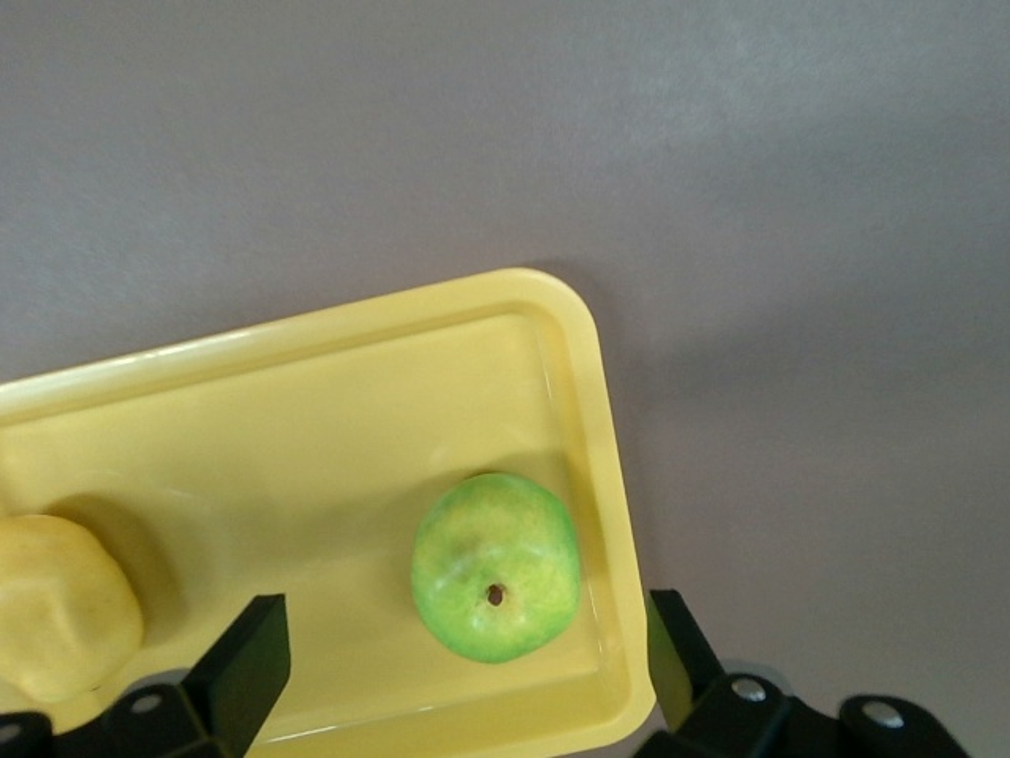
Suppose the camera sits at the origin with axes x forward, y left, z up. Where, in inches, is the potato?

(10.6, 7.9, -4.0)

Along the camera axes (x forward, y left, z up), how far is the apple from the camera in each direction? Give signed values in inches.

(10.0, 0.2, -3.0)

